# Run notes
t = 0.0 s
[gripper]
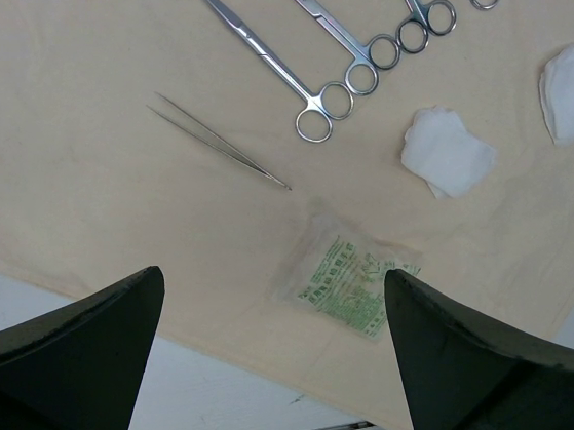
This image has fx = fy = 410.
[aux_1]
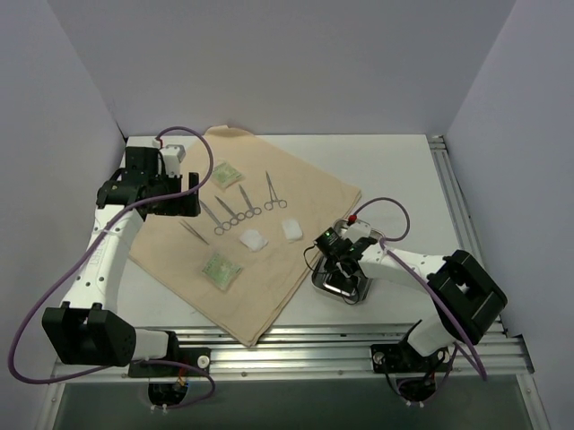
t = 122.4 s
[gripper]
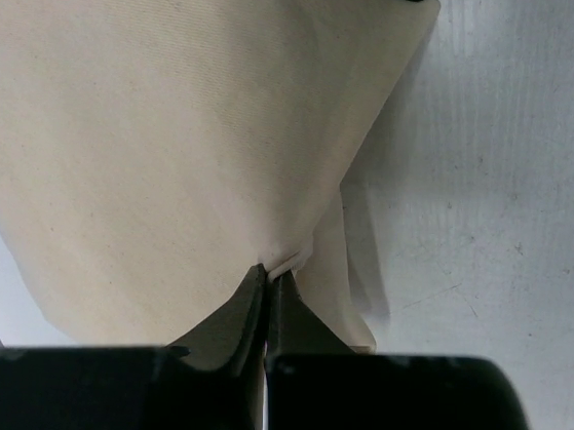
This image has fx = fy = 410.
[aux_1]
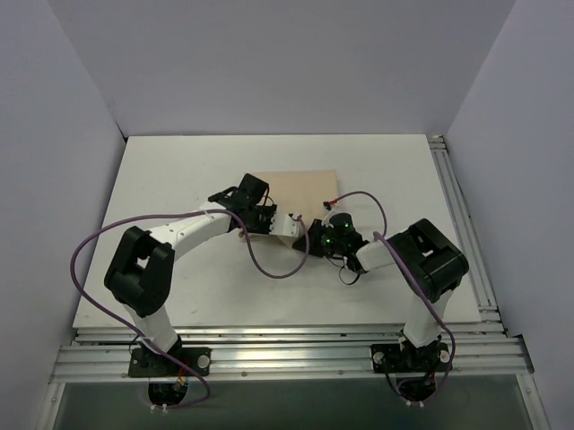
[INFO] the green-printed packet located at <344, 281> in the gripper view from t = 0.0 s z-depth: 0.334 m.
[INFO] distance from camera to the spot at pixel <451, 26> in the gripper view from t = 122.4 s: 0.150 m.
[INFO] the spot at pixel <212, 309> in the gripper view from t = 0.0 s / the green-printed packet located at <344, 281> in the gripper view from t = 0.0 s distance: 0.120 m.
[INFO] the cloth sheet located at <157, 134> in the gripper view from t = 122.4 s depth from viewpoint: 0.177 m.
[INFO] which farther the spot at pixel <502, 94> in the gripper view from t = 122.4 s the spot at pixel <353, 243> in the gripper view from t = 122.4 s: The spot at pixel <353, 243> in the gripper view from t = 122.4 s.
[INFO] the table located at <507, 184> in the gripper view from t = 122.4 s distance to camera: 0.163 m.
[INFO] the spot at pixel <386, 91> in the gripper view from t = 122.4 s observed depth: 0.152 m.
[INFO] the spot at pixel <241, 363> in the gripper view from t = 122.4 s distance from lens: 0.038 m.
